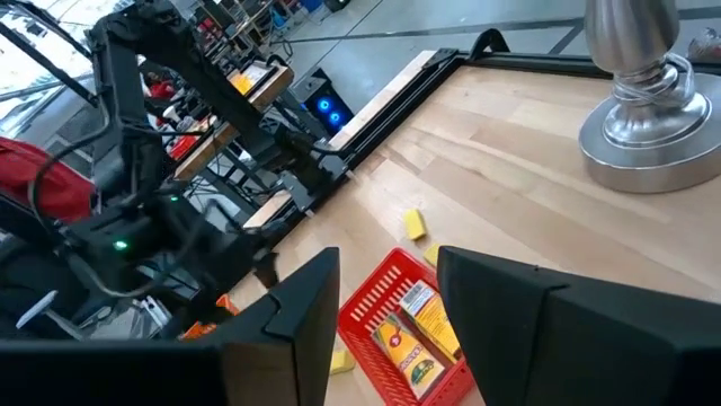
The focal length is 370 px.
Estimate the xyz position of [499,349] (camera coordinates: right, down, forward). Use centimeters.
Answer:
(2.8, 2.9, 7.2)

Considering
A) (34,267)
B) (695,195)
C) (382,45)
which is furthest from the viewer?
(382,45)

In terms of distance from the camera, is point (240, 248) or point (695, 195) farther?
point (240, 248)

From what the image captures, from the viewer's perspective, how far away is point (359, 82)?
340.6cm

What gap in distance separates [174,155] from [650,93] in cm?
196.3

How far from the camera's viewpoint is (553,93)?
50.6 cm

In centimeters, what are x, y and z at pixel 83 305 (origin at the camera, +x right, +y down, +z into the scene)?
(-165.6, 63.1, 218.8)

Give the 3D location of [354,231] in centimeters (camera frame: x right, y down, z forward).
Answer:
(-0.7, 5.0, 58.3)

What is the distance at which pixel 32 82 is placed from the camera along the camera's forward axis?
162.41 inches

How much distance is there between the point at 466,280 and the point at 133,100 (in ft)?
1.485

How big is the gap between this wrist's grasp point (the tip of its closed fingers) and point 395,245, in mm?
399

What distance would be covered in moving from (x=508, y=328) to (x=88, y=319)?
9.016 ft

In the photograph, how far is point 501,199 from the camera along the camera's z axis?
443 mm

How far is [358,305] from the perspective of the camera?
0.412 m

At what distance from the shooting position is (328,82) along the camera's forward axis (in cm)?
245.9

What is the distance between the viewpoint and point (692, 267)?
0.283 m

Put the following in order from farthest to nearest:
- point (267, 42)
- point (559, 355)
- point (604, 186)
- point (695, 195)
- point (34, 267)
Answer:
point (267, 42)
point (34, 267)
point (604, 186)
point (695, 195)
point (559, 355)

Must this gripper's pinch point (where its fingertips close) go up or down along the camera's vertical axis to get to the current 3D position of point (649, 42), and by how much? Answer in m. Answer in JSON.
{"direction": "up", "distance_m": 0.141}

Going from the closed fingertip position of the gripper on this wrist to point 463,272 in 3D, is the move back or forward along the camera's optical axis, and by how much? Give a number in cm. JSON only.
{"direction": "back", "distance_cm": 2.2}

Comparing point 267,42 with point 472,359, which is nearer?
point 472,359

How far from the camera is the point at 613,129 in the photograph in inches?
14.10

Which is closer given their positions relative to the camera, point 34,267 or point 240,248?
point 240,248

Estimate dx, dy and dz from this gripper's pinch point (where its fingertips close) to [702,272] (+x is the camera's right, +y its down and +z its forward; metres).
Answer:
(0.252, 0.036, 0.168)

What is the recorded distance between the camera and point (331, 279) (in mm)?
88

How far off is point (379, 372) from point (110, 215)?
0.298m

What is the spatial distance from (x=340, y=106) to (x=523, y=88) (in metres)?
2.061

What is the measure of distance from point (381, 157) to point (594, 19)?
0.420 meters
